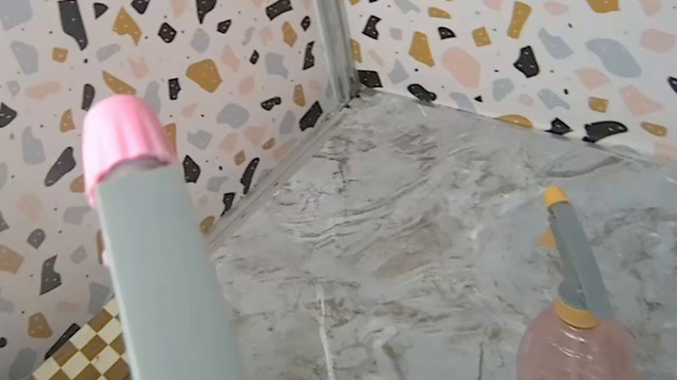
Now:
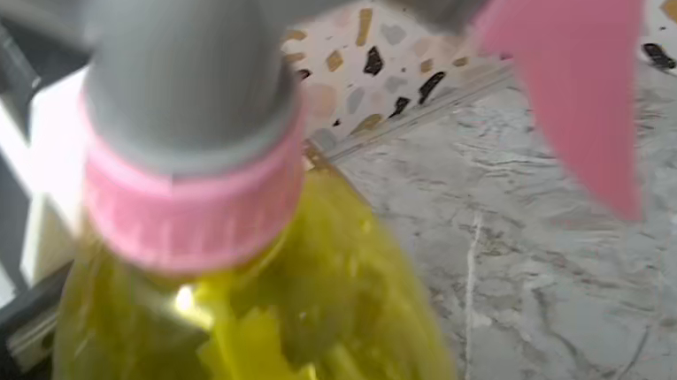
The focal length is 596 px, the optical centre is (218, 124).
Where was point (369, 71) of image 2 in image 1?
[190, 179]
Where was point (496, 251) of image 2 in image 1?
[343, 319]
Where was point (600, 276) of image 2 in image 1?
[432, 310]
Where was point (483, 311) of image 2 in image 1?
out of view
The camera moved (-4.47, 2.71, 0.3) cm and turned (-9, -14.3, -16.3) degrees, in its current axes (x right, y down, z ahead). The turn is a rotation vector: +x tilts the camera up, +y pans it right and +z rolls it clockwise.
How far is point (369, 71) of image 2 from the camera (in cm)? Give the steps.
Same point in image 1: (190, 179)
Lens distortion: small
Corrected for the turn = (190, 179) rotated by (9, 14.3, 16.3) degrees = (337, 97)
Shift in x = 337 − 369 = -32 px
Pixels from centre = 337 − 218 = 119 px
Depth = (focal length × move right − pixels from centre × move ahead) / shift = (596 × (-4.47) − 119 × 0.3) / (-32) = (-2664.12 − 35.7) / (-32) = -2699.82 / (-32) = 84.4 cm
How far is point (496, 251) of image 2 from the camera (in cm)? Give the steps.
Same point in image 1: (343, 319)
Lens distortion: small, but non-square pixels can throw off triangulation
Depth ≈ 61.5 cm
